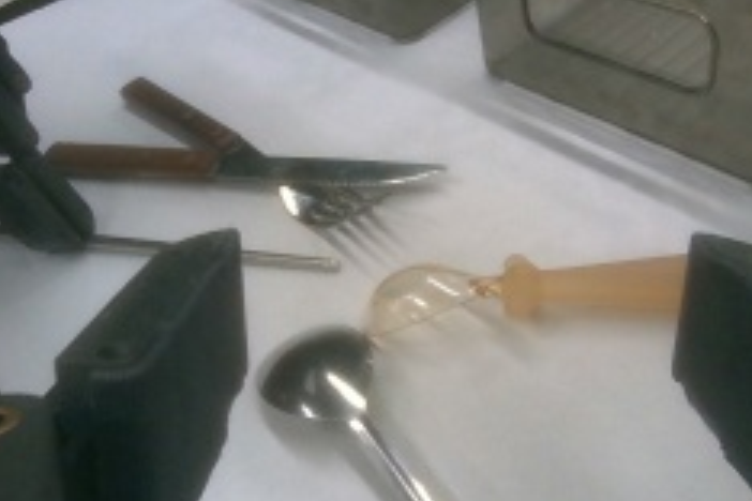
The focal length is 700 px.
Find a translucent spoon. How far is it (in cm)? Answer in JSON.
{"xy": [631, 284], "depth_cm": 21.7}
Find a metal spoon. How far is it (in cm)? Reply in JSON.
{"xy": [316, 383], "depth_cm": 21.4}
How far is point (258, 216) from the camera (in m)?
0.292
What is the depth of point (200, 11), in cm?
44.6
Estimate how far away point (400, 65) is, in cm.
35.5
